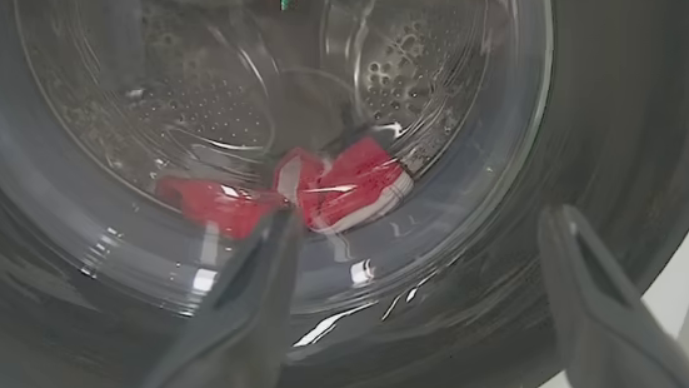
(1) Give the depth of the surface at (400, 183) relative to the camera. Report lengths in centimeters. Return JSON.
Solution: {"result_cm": 43.2}
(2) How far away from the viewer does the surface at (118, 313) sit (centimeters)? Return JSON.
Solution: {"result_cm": 37.0}
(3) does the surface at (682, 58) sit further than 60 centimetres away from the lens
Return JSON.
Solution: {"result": false}
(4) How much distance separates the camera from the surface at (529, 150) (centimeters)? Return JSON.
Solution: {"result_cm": 33.9}
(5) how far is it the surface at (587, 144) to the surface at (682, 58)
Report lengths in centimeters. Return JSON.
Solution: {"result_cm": 6.5}
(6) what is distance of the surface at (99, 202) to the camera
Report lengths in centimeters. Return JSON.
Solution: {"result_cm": 40.3}
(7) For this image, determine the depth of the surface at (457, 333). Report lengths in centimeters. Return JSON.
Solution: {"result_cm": 36.2}
